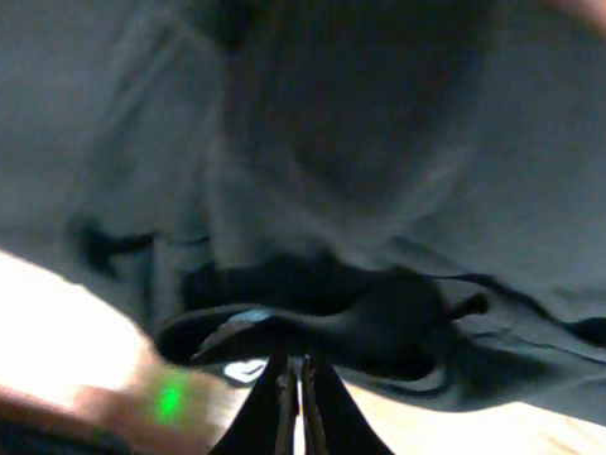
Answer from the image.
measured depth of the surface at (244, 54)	0.13 m
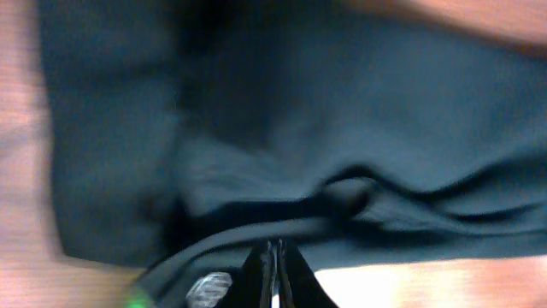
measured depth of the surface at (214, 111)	0.15 m
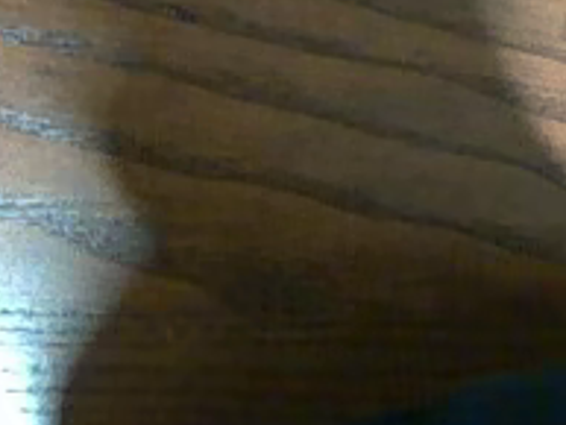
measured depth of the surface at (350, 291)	0.18 m
